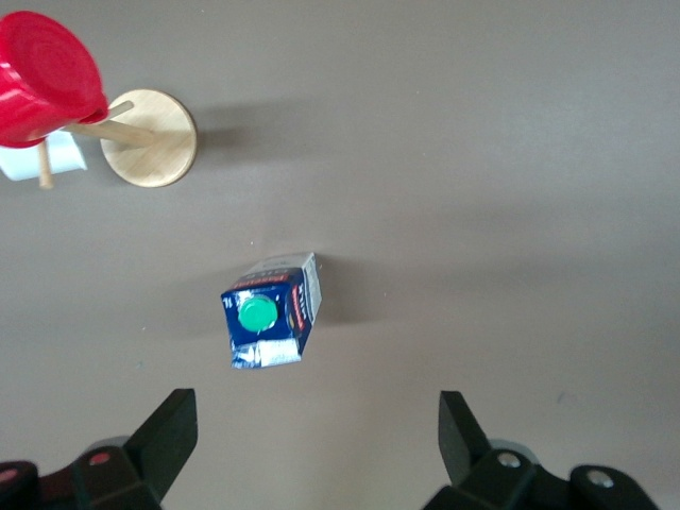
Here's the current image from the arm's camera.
I want to know how far pixel (77, 186) is from the camera.
56.2 cm

Is a wooden stand visible? True or false?
true

